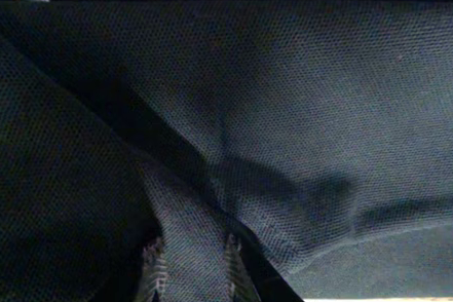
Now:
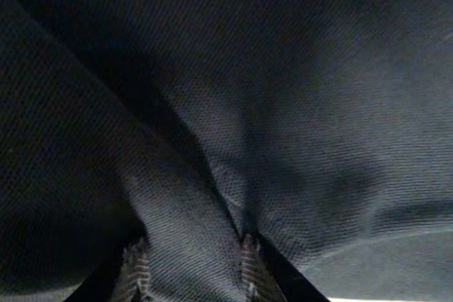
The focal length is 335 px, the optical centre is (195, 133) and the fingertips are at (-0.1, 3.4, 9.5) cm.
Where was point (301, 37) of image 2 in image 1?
[272, 65]
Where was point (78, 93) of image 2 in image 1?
[78, 129]
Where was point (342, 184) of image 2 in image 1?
[323, 188]
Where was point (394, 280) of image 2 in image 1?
[386, 279]
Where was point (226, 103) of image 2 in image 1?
[212, 123]
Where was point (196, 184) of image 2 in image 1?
[193, 199]
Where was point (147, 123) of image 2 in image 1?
[141, 149]
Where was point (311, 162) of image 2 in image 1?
[294, 172]
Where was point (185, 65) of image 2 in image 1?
[173, 94]
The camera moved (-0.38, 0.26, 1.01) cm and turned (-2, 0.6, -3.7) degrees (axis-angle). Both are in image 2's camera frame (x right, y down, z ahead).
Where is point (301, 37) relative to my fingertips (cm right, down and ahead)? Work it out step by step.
Same point in image 1: (272, 65)
Lens distortion: small
With the camera's turn undone = (272, 65) rotated by (2, -0.6, 3.7) degrees = (274, 58)
Disparity in x = 274 - 301 = -27 px
Pixels from centre = 274 - 195 = 79 px
Depth = (focal length * move right - pixels from centre * move ahead) / disparity = (335 * (-0.38) - 79 * 1.01) / (-27) = (-127.3 - 79.79) / (-27) = -207.09 / (-27) = 7.7 cm
Right of the camera = (x - centre x) * depth / focal length = (301 - 195) * 7.7 / 335 = 2.4 cm
Down from the camera = (y - centre y) * depth / focal length = (37 - 133) * 7.7 / 335 = -2.2 cm
Offset = (right, down, depth) - fingertips = (2.4, -2.2, 7.7) - (-0.1, 3.4, 9.5) = (2.5, -5.6, -1.8) cm
Between the fingers? no
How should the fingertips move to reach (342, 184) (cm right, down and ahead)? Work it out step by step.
Same point in image 1: (323, 188)
Lens distortion: small
With the camera's turn undone = (323, 188) rotated by (2, -0.6, 3.7) degrees = (315, 184)
Disparity in x = 315 - 342 = -27 px
Pixels from centre = 315 - 195 = 120 px
Depth = (focal length * move right - pixels from centre * move ahead) / disparity = (335 * (-0.38) - 120 * 1.01) / (-27) = (-127.3 - 121.2) / (-27) = -248.5 / (-27) = 9.2 cm
Right of the camera = (x - centre x) * depth / focal length = (342 - 195) * 9.2 / 335 = 4.0 cm
Down from the camera = (y - centre y) * depth / focal length = (184 - 133) * 9.2 / 335 = 1.4 cm
Offset = (right, down, depth) - fingertips = (4.0, 1.4, 9.2) - (-0.1, 3.4, 9.5) = (4.1, -2.0, -0.3) cm
Between the fingers? no
